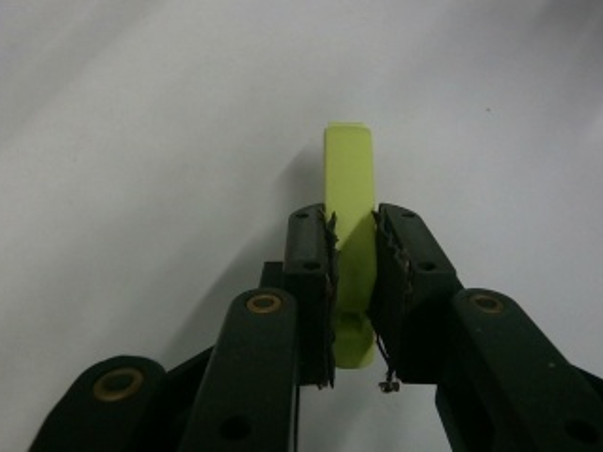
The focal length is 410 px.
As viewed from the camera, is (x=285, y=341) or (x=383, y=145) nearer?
(x=285, y=341)

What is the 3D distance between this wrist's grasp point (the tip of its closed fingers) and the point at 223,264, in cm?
4.0

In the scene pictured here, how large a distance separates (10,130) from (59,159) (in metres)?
0.020

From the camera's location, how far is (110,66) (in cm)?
14.5

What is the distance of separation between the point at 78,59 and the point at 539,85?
0.556 ft

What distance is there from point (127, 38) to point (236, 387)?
142 mm

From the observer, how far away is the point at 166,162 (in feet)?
0.446

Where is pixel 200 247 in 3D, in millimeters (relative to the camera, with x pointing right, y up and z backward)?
(-31, -7, -128)

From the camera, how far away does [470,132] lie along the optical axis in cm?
14.5

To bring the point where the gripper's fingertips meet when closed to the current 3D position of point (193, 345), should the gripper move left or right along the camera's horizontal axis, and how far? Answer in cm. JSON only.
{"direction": "left", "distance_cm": 4.4}

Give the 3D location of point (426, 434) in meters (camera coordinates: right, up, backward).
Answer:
(0.036, -0.060, -0.116)

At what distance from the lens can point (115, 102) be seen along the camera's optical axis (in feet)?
0.463

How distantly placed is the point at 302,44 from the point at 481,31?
0.071 meters

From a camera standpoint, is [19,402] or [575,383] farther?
[19,402]

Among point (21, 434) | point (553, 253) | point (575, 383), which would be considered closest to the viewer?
point (575, 383)

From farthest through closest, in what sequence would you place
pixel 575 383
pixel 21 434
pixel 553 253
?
1. pixel 553 253
2. pixel 21 434
3. pixel 575 383

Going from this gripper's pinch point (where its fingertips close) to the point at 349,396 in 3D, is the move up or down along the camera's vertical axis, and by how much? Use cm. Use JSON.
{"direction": "down", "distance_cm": 4.2}

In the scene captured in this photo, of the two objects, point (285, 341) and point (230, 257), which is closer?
point (285, 341)

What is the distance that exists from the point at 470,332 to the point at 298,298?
2.9 centimetres

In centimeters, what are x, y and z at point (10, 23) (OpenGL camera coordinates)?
(-10.4, 7.2, -14.8)

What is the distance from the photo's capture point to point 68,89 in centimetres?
14.2

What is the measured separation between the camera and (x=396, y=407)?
11.8 cm

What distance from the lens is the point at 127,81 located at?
14.4 centimetres

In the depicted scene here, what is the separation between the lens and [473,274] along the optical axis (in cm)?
13.0

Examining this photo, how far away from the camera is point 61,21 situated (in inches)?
5.89

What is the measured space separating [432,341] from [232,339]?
36 mm

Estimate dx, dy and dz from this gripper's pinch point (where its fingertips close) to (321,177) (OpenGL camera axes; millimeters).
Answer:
(-6, 24, -24)
